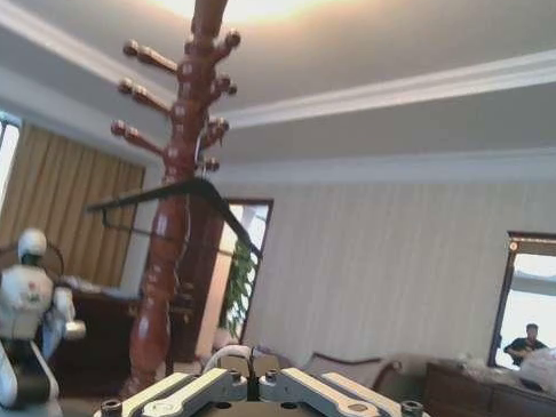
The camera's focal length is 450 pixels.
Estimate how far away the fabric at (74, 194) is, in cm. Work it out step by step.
Actual size ≈ 114.5 cm
Edges: (57, 246), (90, 148)
Size in the image = √((90 − 57)² + (246 − 148)²) = 103 px
Distance from the camera = focal length × actual size ÷ size in the image = 450 × 114.5 ÷ 103 = 500.2 cm
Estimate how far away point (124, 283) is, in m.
5.267
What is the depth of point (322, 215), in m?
4.365
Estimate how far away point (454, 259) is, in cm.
339.1
